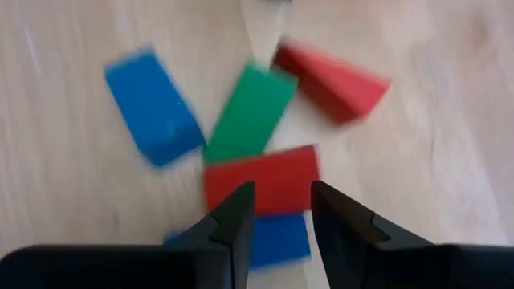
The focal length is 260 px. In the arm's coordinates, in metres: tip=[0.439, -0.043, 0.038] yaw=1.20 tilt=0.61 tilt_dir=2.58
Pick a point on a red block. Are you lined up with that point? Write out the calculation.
Red block: pixel (261, 178)
Spot straight below the gripper: (276, 192)
Gap right in the picture ≈ -0.007 m
Gap up in the picture ≈ 0.007 m
Picture right, in the arm's axes = (cos(yaw), sin(yaw)) = (cos(1.20), sin(1.20)) = (0.362, 0.932)
Picture up, in the arm's axes = (-sin(yaw), cos(yaw)) = (-0.932, 0.362)
Move = gap right * picture right + gap up * picture up = -0.007 * (0.362, 0.932) + 0.007 * (-0.932, 0.362) = (-0.009, -0.004) m
Goal = tip + move = (0.439, -0.043) + (-0.009, -0.004) = (0.430, -0.047) m
Distance to move = sqrt((-0.009)^2 + (-0.004)^2) = 0.010 m
Lined up (within 0.02 m)? 0.010 < 0.02, so yes
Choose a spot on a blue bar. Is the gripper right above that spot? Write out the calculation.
Blue bar: pixel (152, 104)
Spot straight below the gripper: (276, 192)
Gap right in the picture ≈ -0.061 m
Gap up in the picture ≈ 0.042 m
Picture right, in the arm's axes = (cos(yaw), sin(yaw)) = (cos(1.20), sin(1.20)) = (0.362, 0.932)
Picture up, in the arm's axes = (-sin(yaw), cos(yaw)) = (-0.932, 0.362)
Move = gap right * picture right + gap up * picture up = -0.061 * (0.362, 0.932) + 0.042 * (-0.932, 0.362) = (-0.061, -0.042) m
Goal = tip + move = (0.439, -0.043) + (-0.061, -0.042) = (0.378, -0.085) m
Distance to move = sqrt((-0.061)^2 + (-0.042)^2) = 0.074 m
Lined up (within 0.02 m)? 0.074 >= 0.02, so no
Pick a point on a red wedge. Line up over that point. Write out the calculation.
Red wedge: pixel (331, 79)
Spot straight below the gripper: (276, 192)
Gap right in the picture ≈ 0.028 m
Gap up in the picture ≈ 0.057 m
Picture right, in the arm's axes = (cos(yaw), sin(yaw)) = (cos(1.20), sin(1.20)) = (0.362, 0.932)
Picture up, in the arm's axes = (-sin(yaw), cos(yaw)) = (-0.932, 0.362)
Move = gap right * picture right + gap up * picture up = 0.028 * (0.362, 0.932) + 0.057 * (-0.932, 0.362) = (-0.043, 0.047) m
Goal = tip + move = (0.439, -0.043) + (-0.043, 0.047) = (0.396, 0.004) m
Distance to move = sqrt((-0.043)^2 + 0.047^2) = 0.064 m
Lined up already (within 0.02 m)? 0.064 >= 0.02, so no
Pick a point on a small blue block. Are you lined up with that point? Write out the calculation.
Small blue block: pixel (277, 237)
Spot straight below the gripper: (276, 192)
Gap right in the picture ≈ 0.002 m
Gap up in the picture ≈ -0.021 m
Picture right, in the arm's axes = (cos(yaw), sin(yaw)) = (cos(1.20), sin(1.20)) = (0.362, 0.932)
Picture up, in the arm's axes = (-sin(yaw), cos(yaw)) = (-0.932, 0.362)
Move = gap right * picture right + gap up * picture up = 0.002 * (0.362, 0.932) + (-0.021) * (-0.932, 0.362) = (0.020, -0.006) m
Goal = tip + move = (0.439, -0.043) + (0.020, -0.006) = (0.459, -0.049) m
Distance to move = sqrt(0.020^2 + (-0.006)^2) = 0.021 m
Lined up (within 0.02 m)? 0.021 >= 0.02, so no
